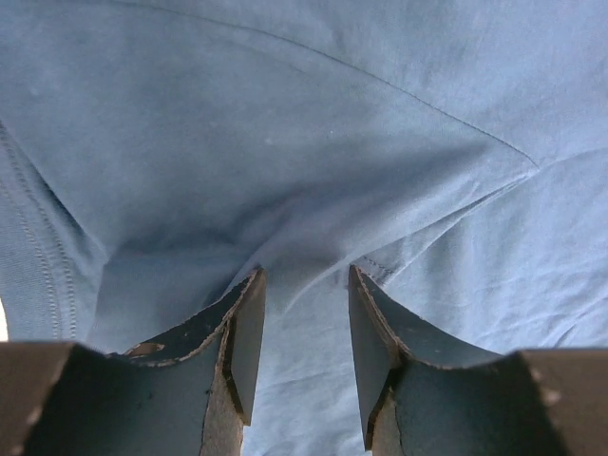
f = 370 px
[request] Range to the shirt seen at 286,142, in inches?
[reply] Roughly 6 in from the viewpoint.
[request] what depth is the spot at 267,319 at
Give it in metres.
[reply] About 0.19 m from the camera.
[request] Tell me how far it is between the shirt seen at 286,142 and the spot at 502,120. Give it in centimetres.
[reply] Estimated: 10 cm.
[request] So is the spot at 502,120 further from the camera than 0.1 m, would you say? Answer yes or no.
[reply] yes
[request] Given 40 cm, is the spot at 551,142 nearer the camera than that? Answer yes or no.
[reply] yes
